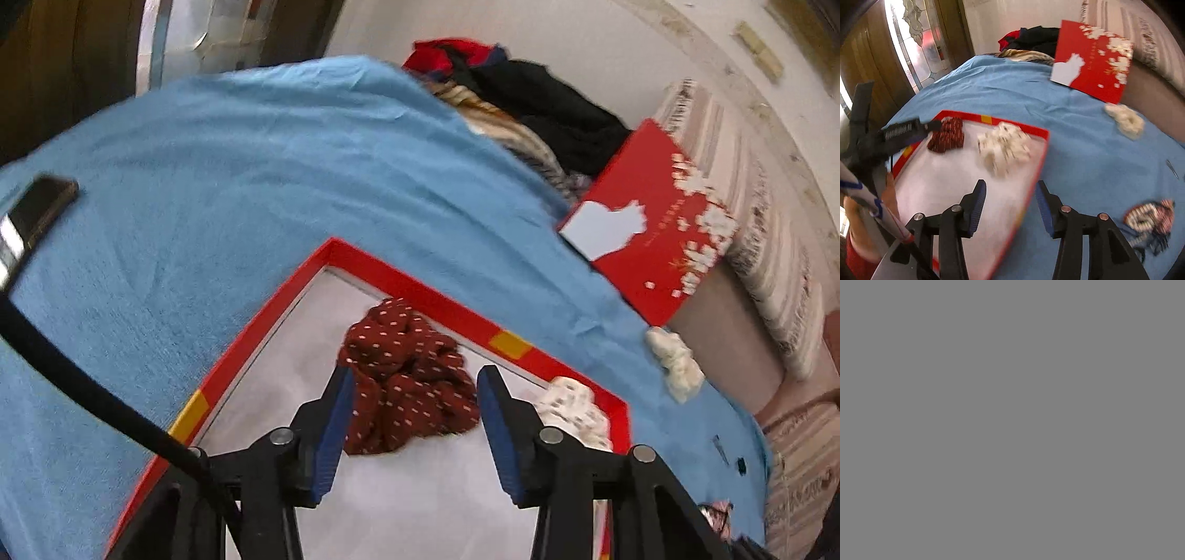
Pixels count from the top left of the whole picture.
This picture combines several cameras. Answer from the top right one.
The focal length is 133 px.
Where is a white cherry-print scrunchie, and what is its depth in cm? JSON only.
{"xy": [1004, 146], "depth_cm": 18.7}
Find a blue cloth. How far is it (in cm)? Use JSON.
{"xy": [1088, 140], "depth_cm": 22.5}
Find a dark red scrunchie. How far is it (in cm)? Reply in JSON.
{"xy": [947, 138], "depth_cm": 22.7}
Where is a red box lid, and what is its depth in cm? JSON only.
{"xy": [1094, 60], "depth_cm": 26.0}
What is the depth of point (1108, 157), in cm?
19.5
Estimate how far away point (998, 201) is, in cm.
17.6
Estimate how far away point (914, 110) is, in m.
0.377
